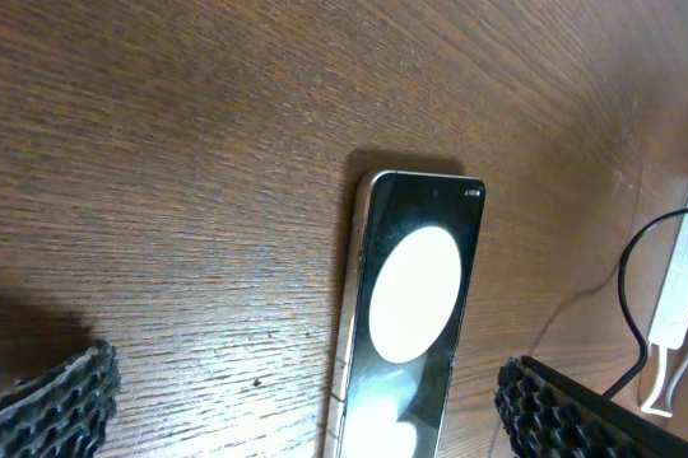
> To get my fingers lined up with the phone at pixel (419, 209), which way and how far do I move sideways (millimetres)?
39 mm right or so.
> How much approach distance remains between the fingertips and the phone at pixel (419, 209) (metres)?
Around 0.07 m to go.
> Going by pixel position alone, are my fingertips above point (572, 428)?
Yes.
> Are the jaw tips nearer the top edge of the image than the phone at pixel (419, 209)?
No.
